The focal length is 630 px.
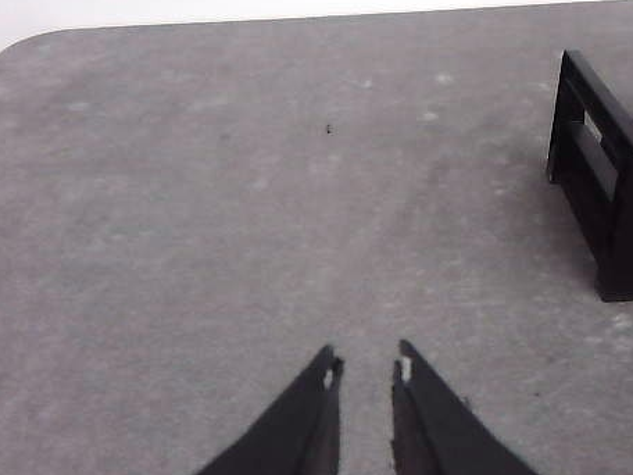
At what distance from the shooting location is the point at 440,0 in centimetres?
67.9

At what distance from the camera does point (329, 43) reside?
62.5cm

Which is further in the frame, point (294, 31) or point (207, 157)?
point (294, 31)

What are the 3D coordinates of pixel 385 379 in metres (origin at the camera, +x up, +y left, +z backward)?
(-0.060, -0.029, -0.269)

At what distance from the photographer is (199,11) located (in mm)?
708

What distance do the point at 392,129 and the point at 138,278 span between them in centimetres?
21.3

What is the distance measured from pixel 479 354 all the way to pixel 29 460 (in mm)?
185

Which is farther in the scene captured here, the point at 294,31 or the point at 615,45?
the point at 294,31

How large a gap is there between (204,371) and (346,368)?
62mm

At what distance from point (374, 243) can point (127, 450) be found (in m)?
0.160

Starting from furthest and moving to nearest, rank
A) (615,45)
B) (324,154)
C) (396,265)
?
(615,45) → (324,154) → (396,265)

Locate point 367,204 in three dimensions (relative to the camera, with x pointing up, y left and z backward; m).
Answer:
(0.020, -0.031, -0.380)

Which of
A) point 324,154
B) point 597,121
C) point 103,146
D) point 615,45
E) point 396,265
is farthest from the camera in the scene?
point 615,45

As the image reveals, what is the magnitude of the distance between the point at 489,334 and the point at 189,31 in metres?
0.544

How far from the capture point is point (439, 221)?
35.8cm

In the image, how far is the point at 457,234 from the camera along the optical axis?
1.135ft

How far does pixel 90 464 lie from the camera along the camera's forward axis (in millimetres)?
253

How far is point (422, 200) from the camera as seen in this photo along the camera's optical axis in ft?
1.239

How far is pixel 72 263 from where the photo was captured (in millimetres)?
363

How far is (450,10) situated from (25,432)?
0.588 metres

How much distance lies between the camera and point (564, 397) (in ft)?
0.820

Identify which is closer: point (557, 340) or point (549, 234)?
point (557, 340)

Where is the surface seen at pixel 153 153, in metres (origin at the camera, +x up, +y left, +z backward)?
(0.061, 0.117, -0.463)
